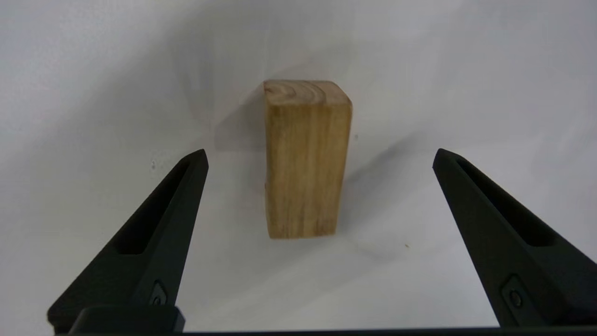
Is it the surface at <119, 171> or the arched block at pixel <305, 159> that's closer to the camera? It looks like the arched block at pixel <305, 159> is nearer.
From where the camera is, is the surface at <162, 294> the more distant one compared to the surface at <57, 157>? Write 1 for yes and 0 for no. 0
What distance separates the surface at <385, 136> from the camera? It's 14.5 cm away.
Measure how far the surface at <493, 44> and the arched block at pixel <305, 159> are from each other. roughly 9.8 cm
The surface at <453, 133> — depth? It's roughly 15.0 cm from the lens.
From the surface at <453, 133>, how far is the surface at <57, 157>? 18.3 cm
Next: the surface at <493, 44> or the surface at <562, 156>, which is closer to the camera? Closer: the surface at <493, 44>
